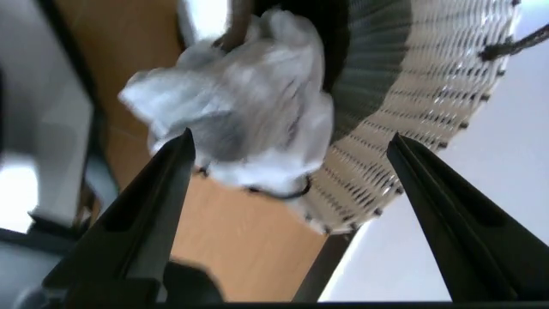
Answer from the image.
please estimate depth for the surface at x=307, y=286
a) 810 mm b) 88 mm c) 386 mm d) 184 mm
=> a
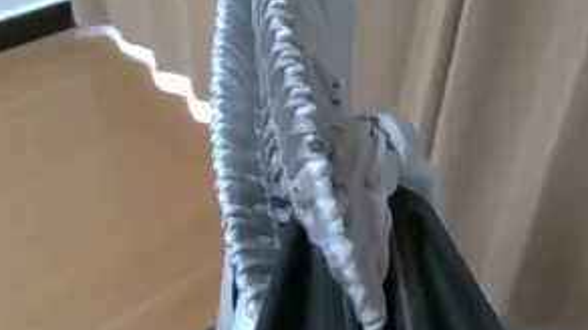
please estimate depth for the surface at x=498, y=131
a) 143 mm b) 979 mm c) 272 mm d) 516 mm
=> b
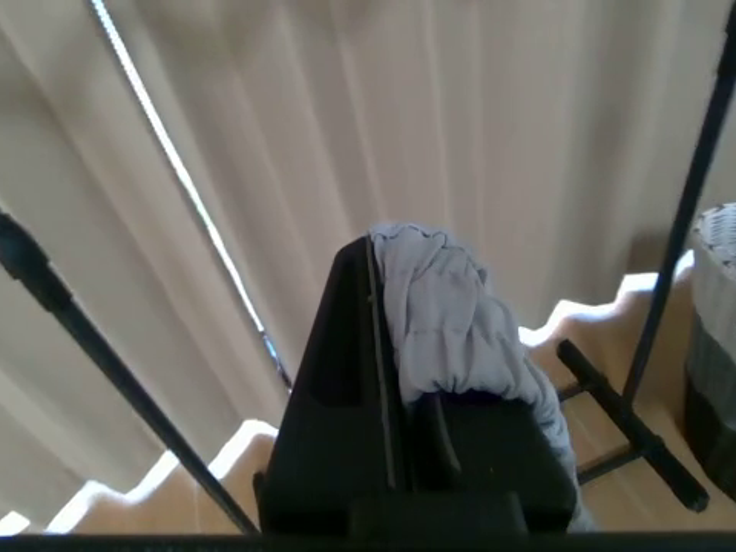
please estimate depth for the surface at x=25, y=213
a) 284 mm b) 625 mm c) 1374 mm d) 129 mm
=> b
